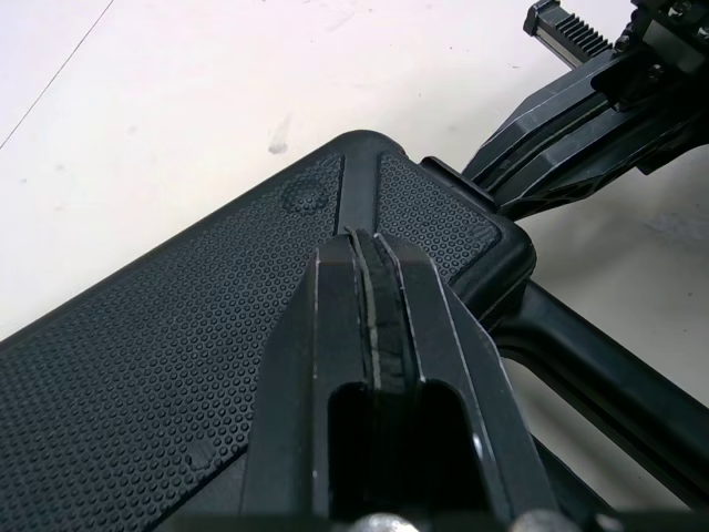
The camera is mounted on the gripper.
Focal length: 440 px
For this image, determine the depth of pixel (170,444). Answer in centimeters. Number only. 8.8
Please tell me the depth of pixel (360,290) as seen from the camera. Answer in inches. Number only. 2.7
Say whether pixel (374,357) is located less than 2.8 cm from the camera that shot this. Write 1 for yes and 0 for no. 0
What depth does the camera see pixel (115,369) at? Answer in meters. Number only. 0.101
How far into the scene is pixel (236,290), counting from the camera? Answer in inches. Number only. 4.3
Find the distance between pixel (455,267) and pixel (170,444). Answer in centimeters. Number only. 7.5
